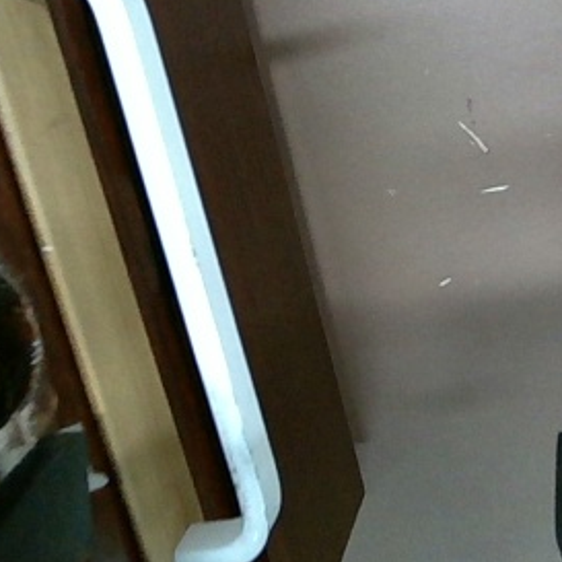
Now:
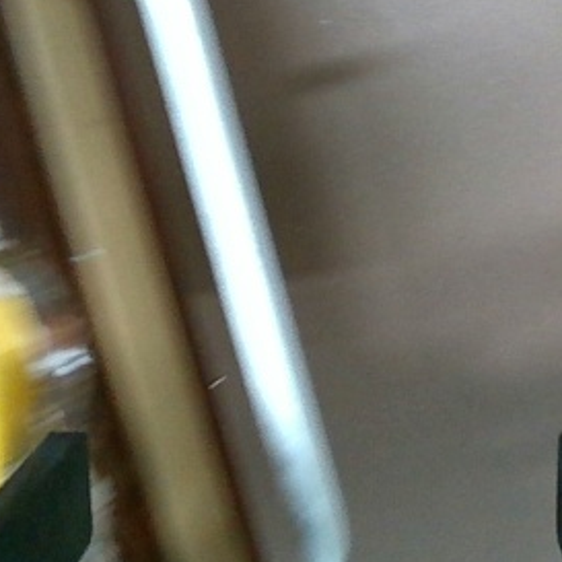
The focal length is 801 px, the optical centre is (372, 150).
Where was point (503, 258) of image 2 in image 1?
out of view
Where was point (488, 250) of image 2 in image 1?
out of view
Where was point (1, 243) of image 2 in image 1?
moved
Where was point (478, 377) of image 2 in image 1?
out of view
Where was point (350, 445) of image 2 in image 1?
out of view
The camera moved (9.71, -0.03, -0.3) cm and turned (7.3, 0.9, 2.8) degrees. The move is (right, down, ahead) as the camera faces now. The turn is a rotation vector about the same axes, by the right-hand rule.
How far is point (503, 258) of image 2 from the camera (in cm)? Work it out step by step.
Match in image 1: out of view, so can't triangulate
Depth ≈ 31.4 cm
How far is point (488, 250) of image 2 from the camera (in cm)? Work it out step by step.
Match in image 1: out of view, so can't triangulate
Depth ≈ 31.4 cm
